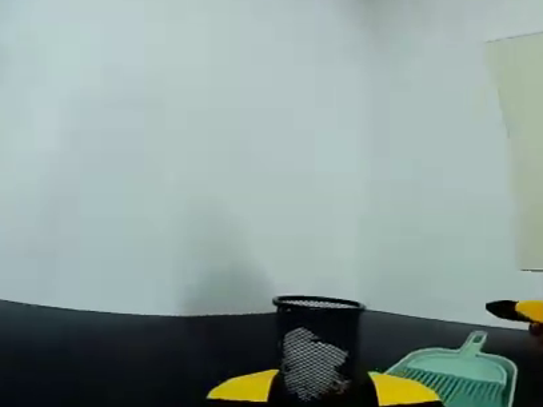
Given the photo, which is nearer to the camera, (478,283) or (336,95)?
(478,283)

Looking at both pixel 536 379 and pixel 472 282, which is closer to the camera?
pixel 536 379

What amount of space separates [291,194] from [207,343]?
1.586 ft

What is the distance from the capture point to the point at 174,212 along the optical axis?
590 millimetres

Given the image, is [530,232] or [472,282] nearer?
[530,232]

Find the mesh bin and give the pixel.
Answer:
[315,346]

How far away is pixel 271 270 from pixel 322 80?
25.20 inches

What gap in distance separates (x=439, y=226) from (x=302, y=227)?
39.2 centimetres

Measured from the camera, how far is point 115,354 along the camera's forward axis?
0.896ft

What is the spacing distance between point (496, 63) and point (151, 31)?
0.96 m

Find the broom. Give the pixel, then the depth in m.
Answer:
[459,378], 0.197 m

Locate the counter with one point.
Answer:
[63,368]

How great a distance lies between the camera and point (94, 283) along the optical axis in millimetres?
470

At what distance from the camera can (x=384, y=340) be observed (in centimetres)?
43.0

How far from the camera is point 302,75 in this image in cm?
84.3

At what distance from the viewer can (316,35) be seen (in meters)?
0.91

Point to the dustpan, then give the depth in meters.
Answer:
(492, 392), 0.156 meters

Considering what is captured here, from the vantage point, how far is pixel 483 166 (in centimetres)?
59.7

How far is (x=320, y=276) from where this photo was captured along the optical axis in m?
0.81

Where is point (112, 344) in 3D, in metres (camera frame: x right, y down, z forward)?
(-0.225, 0.175, 0.303)

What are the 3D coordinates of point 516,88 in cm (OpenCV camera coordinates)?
(65.3, -36.4, 51.8)
